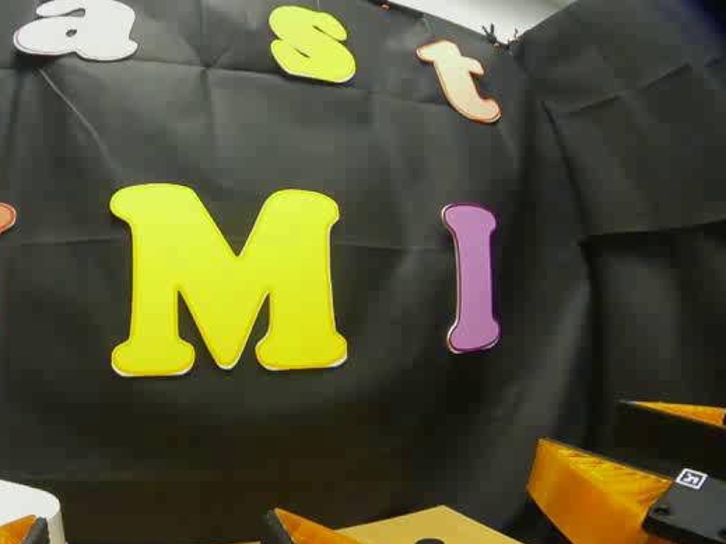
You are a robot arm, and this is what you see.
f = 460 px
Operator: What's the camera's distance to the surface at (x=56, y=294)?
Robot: Approximately 0.461 metres
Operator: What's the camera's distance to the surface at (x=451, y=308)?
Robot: Approximately 0.733 metres
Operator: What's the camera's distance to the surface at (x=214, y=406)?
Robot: Approximately 0.530 metres
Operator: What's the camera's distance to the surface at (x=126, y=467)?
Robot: Approximately 0.462 metres
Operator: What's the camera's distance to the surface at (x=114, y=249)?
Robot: Approximately 0.506 metres
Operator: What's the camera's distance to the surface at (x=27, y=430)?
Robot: Approximately 0.411 metres
